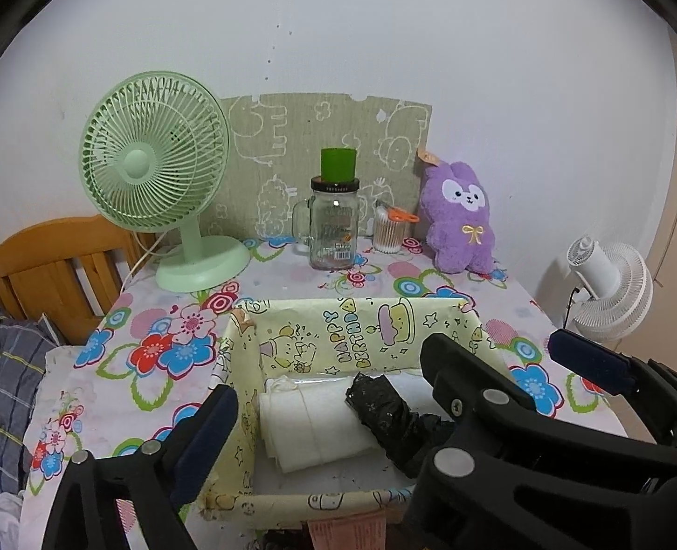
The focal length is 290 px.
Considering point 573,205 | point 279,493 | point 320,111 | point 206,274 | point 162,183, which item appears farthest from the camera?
point 573,205

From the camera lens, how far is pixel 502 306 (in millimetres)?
396

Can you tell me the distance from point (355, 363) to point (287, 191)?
0.389 metres

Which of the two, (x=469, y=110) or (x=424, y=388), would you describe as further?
(x=469, y=110)

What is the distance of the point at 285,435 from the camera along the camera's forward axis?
7.38 inches

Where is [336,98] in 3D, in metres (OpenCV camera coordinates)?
(-0.005, -0.322, 0.449)

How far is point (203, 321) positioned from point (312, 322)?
199mm

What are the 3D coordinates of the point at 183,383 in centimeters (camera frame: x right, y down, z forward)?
(-16.6, 11.0, 25.7)

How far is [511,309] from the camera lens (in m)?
0.389

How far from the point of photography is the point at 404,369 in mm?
259

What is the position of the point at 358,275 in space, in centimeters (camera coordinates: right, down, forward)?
(3.2, 0.0, 45.4)

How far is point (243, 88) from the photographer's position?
41.8cm

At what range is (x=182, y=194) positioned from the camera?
304 mm

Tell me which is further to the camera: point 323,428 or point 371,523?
point 323,428

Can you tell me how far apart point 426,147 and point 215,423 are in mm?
564

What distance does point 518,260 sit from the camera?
65.9cm

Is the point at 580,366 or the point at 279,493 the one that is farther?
the point at 279,493

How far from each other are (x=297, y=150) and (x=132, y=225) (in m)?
0.314

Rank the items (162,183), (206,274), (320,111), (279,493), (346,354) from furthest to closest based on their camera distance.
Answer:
1. (320,111)
2. (206,274)
3. (162,183)
4. (346,354)
5. (279,493)

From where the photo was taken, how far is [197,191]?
31.9cm

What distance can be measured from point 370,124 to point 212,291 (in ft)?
1.304

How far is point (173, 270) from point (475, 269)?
51.8cm

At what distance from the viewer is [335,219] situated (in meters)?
0.421
